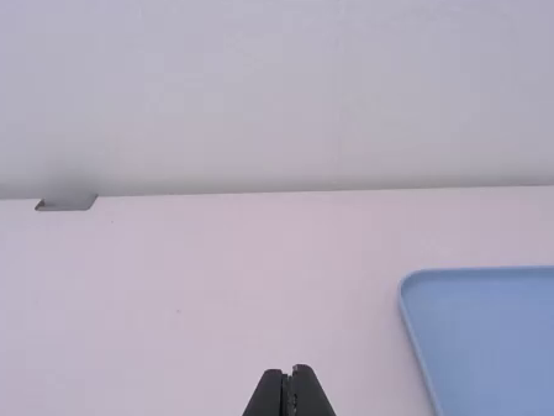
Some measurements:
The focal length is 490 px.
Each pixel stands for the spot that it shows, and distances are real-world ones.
How far do you reckon point x=515, y=263 is from point x=42, y=96? Reply in plain English.
Answer:
Straight line: 53.1 cm.
How far do you reckon point x=531, y=226 is from point x=543, y=77? Reply in plain English.
Answer:
Straight line: 17.6 cm.
How far do you reckon point x=219, y=262 is from point x=453, y=275? Reply in plain English.
Answer:
Straight line: 21.6 cm.
Of point x=219, y=262 and point x=543, y=77, which has the smaller depth? Reply in plain English.
Answer:
Point x=219, y=262 is closer to the camera.
Does point x=453, y=275 lie farther from the camera than point x=38, y=206?
Answer:
No
